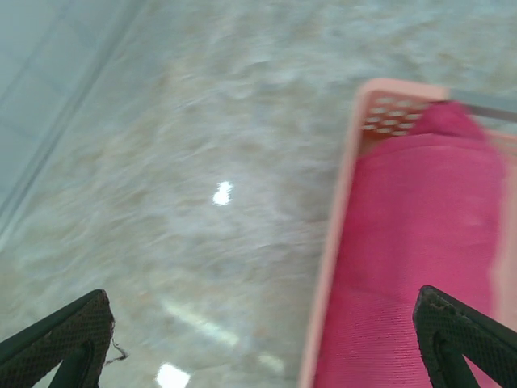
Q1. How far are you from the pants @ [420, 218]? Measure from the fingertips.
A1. 14.9 centimetres from the fingertips.

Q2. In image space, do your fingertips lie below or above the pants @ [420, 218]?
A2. In the shot, the fingertips are below the pants @ [420, 218].

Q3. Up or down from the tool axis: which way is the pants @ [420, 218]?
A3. It's down in the gripper's frame.

